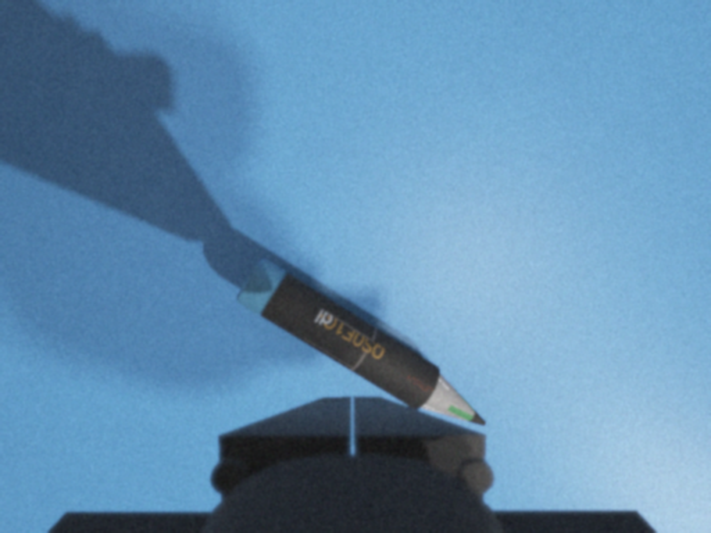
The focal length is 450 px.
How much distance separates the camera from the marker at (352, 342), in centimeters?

roughly 14.8 cm

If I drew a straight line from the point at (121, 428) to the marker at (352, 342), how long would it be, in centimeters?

roughly 9.7 cm

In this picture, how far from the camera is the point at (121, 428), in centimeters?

roughly 16.9 cm

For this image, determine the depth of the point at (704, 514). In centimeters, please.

roughly 18.0 cm

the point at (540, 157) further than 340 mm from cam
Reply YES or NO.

NO

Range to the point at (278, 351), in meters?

roughly 0.166 m

